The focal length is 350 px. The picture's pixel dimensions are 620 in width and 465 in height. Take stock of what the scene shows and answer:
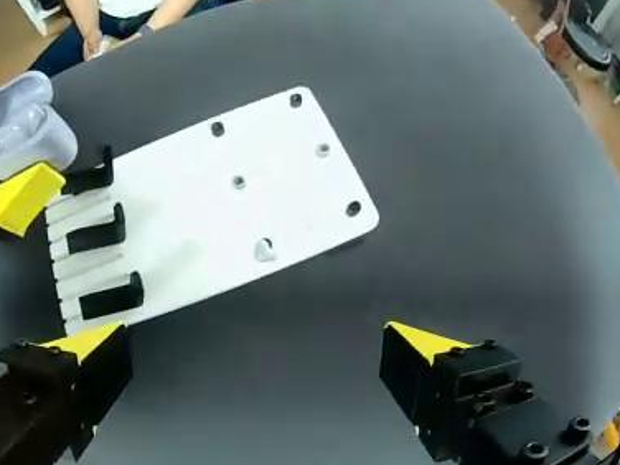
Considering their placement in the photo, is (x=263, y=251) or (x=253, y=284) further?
(x=253, y=284)

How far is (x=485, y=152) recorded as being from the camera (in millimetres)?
331

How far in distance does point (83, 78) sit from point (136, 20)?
1.668ft

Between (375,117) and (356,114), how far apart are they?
19 mm

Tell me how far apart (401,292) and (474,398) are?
0.730 ft

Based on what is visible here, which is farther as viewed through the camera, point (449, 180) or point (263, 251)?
point (449, 180)

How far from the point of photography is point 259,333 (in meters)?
0.27

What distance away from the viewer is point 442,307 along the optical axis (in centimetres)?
28.5

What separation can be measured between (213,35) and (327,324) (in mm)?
346

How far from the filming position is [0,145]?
114 millimetres

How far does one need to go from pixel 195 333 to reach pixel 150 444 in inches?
4.43

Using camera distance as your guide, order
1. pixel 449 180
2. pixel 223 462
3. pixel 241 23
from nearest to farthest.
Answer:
pixel 223 462 < pixel 449 180 < pixel 241 23

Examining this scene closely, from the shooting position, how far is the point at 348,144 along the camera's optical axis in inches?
12.75

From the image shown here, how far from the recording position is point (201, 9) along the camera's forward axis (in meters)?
0.68

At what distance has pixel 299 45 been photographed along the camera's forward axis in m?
0.36

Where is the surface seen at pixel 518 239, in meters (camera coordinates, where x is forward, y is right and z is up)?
(0.306, 0.210, -0.011)

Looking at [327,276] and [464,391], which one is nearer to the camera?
[464,391]

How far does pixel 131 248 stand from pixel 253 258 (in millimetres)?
110

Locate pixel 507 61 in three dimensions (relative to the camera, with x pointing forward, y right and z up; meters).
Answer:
(0.376, 0.274, 0.220)

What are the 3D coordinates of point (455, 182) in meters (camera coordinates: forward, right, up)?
(0.319, 0.144, 0.047)

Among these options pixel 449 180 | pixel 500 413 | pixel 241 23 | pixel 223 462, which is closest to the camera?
pixel 500 413

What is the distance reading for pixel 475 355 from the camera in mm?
80

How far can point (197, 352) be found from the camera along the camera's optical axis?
264 millimetres
